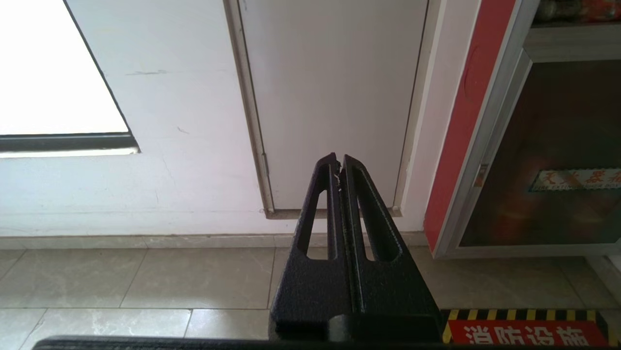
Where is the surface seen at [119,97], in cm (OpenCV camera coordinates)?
(-61.4, -25.4, 99.8)

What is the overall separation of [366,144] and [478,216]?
441 millimetres

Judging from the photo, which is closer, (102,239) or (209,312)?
(209,312)

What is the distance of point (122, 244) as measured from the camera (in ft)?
4.805

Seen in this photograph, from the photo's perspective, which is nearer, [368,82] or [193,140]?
[368,82]

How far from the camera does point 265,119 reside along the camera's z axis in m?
1.059

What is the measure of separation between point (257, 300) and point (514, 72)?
1.138 m

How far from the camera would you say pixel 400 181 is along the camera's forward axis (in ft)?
4.004

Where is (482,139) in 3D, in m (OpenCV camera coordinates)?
(0.456, -0.101, 0.828)

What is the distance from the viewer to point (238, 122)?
103.9 centimetres

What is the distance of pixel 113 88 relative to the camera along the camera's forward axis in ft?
3.210

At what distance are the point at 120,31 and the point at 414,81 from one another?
2.822 feet

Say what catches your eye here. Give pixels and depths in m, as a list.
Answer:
- floor [145,276]: 1.363 m

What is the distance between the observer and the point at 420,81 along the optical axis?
0.957 m

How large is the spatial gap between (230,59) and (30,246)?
1.458 metres

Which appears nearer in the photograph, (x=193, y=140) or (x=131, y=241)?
(x=193, y=140)

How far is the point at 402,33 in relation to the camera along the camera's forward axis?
86.9 cm

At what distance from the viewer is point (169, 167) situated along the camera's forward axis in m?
1.181
